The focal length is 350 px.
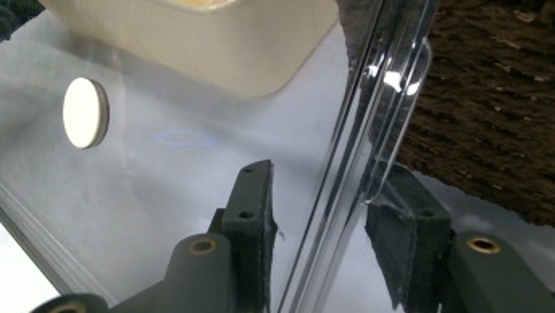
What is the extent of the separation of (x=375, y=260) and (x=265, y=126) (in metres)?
0.106

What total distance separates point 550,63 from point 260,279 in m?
0.092

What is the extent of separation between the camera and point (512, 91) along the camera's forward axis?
10.6 cm

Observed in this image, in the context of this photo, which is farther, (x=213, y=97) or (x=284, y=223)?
(x=213, y=97)

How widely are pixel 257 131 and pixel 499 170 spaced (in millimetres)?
135

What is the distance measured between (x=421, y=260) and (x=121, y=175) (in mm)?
212

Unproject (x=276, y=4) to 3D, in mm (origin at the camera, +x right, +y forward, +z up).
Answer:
(0, 194, 83)

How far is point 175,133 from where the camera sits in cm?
24.3

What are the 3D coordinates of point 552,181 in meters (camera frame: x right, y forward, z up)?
(0.104, 0.127, -0.009)

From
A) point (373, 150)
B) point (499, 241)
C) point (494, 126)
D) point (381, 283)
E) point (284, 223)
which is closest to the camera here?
point (499, 241)

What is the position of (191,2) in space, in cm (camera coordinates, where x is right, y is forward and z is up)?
(-6.8, 28.2, 12.2)

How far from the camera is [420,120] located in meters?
0.147

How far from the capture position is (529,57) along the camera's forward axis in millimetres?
91

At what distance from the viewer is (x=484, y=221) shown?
0.157 metres

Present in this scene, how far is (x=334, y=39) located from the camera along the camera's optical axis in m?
0.248

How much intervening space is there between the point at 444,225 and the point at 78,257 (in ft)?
0.694

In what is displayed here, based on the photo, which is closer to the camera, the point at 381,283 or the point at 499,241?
the point at 499,241

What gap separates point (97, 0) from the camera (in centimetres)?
25.0

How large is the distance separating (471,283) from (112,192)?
0.222 metres

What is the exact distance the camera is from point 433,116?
0.142 metres

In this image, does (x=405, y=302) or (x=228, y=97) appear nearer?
(x=405, y=302)

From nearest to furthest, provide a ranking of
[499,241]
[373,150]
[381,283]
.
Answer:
[499,241] → [373,150] → [381,283]

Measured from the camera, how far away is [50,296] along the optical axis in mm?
201
